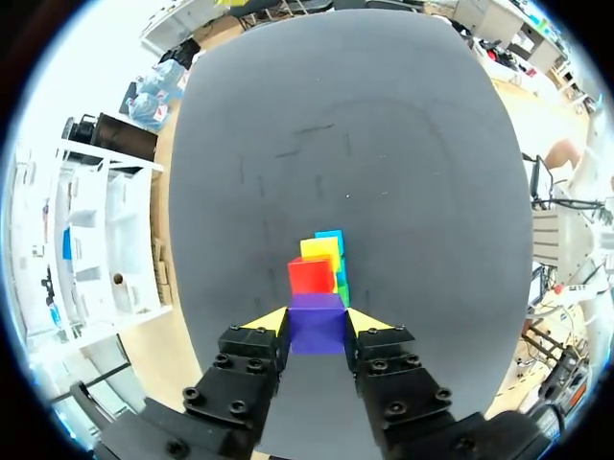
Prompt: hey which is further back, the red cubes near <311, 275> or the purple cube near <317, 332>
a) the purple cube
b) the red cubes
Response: b

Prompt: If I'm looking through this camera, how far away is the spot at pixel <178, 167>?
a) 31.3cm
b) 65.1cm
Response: a

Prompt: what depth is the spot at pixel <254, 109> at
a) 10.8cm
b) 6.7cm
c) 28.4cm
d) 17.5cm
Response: c

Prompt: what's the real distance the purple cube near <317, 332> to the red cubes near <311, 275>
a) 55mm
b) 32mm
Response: a

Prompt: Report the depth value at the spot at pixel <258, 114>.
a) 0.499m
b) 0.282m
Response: b

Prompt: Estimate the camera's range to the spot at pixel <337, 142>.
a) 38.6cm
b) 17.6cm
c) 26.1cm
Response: c

